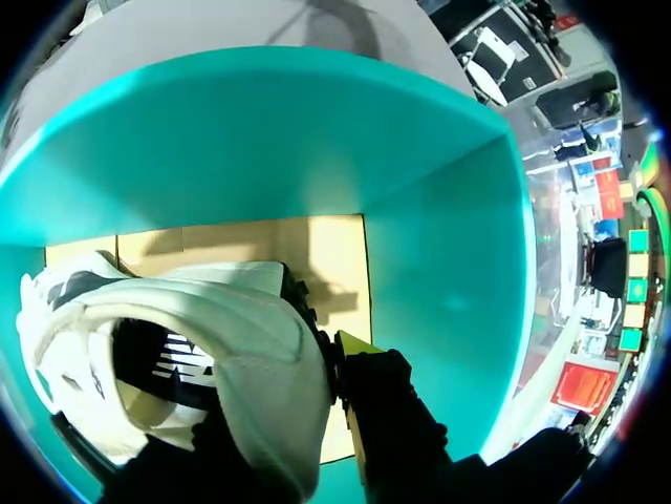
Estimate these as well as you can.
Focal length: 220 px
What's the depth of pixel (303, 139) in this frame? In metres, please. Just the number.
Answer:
0.062
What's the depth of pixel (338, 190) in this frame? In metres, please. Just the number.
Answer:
0.117
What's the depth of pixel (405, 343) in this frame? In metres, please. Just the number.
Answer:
0.135
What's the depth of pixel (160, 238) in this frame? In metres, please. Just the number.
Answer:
0.136
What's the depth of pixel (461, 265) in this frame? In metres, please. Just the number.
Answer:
0.088
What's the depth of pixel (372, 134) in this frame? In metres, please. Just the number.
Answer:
0.063
